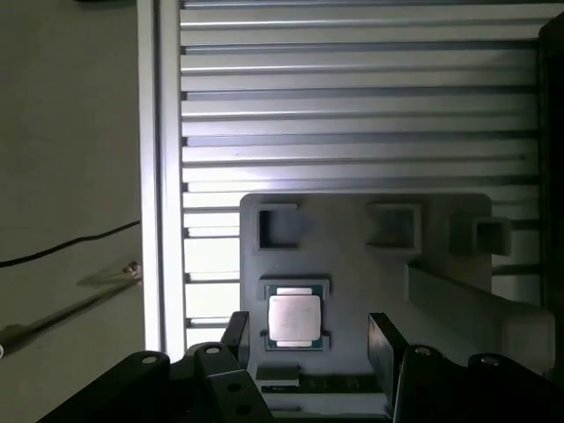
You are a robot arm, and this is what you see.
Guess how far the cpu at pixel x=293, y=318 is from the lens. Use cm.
roughly 28.3 cm

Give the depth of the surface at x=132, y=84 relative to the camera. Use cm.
roughly 110.0 cm

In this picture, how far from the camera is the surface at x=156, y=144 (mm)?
roughly 302 mm

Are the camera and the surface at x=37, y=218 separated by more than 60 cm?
yes

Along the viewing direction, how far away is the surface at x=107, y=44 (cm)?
roughly 109.8 cm

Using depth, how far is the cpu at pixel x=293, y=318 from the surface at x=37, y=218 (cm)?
roughly 114.9 cm

